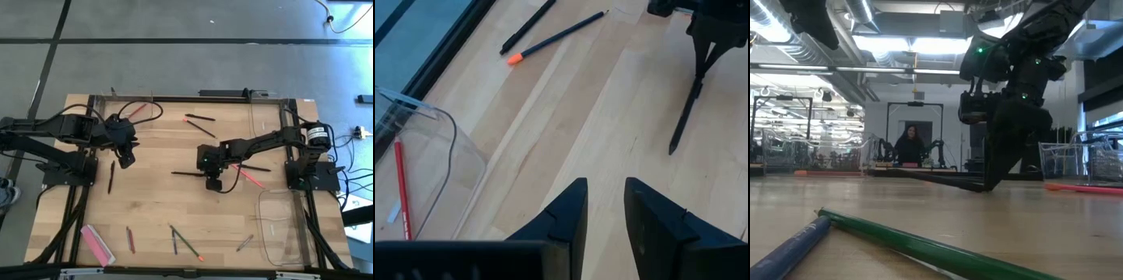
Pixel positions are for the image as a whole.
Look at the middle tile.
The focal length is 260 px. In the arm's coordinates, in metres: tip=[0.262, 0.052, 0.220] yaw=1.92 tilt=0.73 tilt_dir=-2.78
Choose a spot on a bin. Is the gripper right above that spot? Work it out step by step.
Bin: pixel (442, 162)
Where the gripper would land: (594, 233)
Error right in the image ~ -0.209 m
Error up in the image ~ 0.095 m
Image right, in the arm's axes = (cos(yaw), sin(yaw)) = (cos(1.92), sin(1.92)) = (-0.342, 0.940)
Image up, in the arm's axes = (-sin(yaw), cos(yaw)) = (-0.940, -0.342)
Move = error right * image right + error up * image up = -0.209 * (-0.342, 0.940) + 0.095 * (-0.940, -0.342) = (-0.018, -0.229) m
New position = tip + move = (0.262, 0.052) + (-0.018, -0.229) = (0.244, -0.177) m
Length of the move = sqrt((-0.018)**2 + (-0.229)**2) = 0.230 m
Lined up (within 0.02 m)? 0.230 >= 0.02, so no
